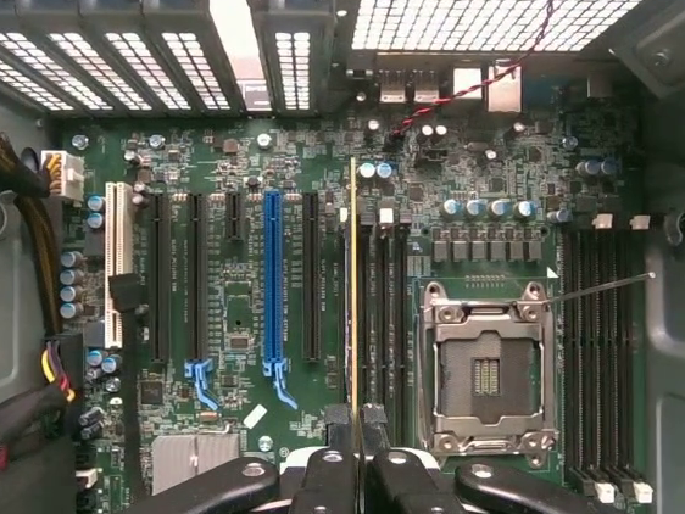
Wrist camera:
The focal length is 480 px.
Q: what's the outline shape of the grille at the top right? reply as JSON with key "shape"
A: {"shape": "rectangular"}
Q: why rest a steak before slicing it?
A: Resting lets the meat hold on to more of its juices when you cut it.
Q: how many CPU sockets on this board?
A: Just one
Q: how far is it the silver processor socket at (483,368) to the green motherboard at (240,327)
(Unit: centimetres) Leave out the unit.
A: 13.4
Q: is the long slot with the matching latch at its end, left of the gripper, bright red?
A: No, that slot is blue, and so is its latch.
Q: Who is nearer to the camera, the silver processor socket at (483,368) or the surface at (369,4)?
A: surface at (369,4)
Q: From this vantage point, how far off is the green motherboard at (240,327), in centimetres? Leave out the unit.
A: 25.9
